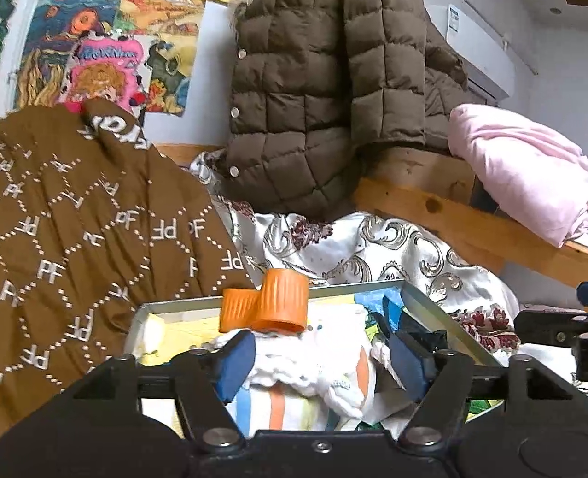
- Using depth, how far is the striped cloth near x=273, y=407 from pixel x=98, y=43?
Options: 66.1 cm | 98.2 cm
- 98.2 cm
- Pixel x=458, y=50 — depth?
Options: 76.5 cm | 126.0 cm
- 126.0 cm
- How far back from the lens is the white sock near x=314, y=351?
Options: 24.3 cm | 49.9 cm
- 24.3 cm
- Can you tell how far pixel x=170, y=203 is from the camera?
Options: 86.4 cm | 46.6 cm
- 46.6 cm
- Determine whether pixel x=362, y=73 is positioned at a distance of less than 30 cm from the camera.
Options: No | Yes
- No
